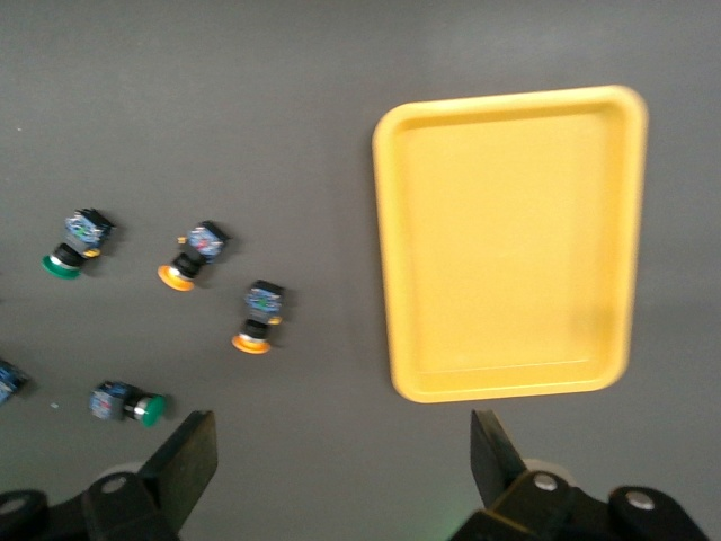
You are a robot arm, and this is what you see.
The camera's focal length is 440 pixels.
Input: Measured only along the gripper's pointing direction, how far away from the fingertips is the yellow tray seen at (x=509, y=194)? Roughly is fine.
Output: Roughly 32 cm.
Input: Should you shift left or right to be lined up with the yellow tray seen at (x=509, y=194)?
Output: Right, as far as I can tell.
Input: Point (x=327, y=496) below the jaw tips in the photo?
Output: Yes.
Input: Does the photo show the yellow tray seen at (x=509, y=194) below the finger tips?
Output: No.
